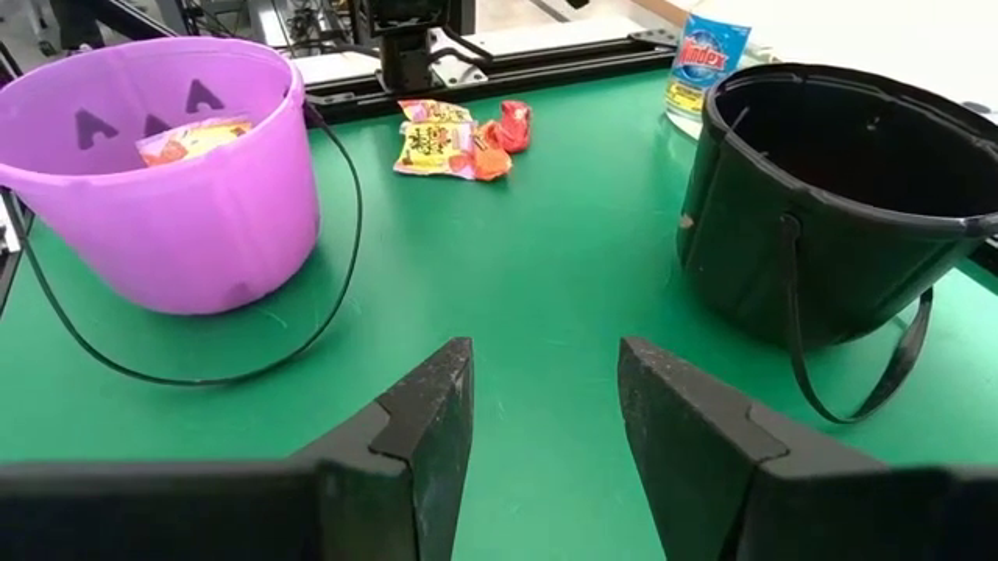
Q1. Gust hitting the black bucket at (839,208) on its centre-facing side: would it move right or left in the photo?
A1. right

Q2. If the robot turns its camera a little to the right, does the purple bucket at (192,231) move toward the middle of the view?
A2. no

